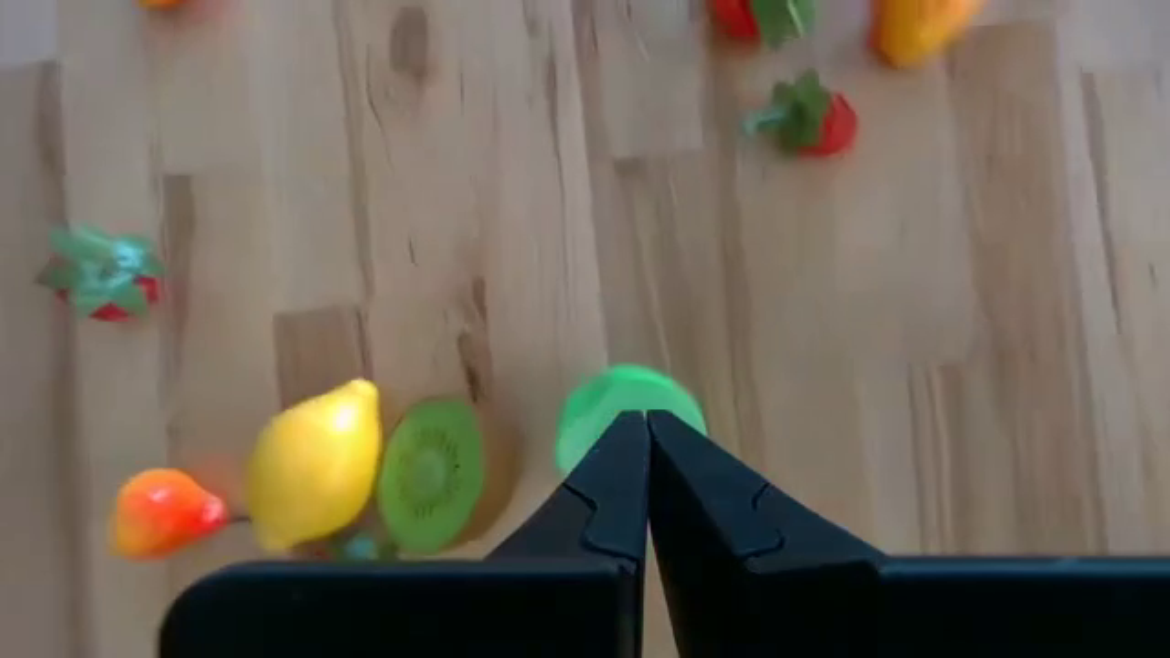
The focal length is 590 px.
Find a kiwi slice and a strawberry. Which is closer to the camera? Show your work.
Kiwi slice: pixel (436, 476), depth: about 18.4 cm
Strawberry: pixel (103, 271), depth: about 20.9 cm
Compare the depths: 18.4 < 20.9
Closer: kiwi slice
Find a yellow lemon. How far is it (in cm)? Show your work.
Pixel: (315, 457)
Opposite edges: (294, 407), (343, 525)
Span in the image = sqrt((343 - 294)^2 + (525 - 407)^2) = 128 px
Real span: about 4.2 cm
Distance = focal length * real span / span in the image = 590 * 4.2 / 128 = 19.4 cm
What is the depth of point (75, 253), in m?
0.21
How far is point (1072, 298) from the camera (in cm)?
20.0
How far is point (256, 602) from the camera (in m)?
0.03
